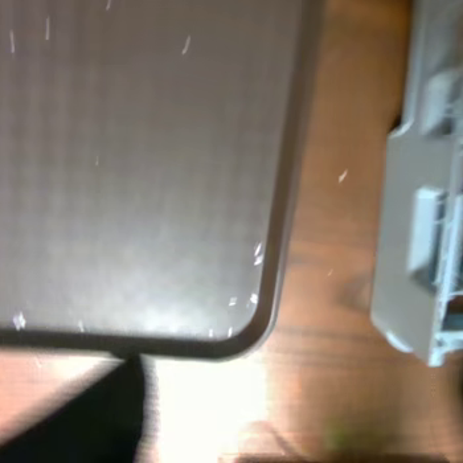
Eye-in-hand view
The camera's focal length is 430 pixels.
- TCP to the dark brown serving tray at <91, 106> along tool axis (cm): 23.2
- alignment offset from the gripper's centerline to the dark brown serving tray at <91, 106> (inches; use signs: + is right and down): -5.7, -0.8
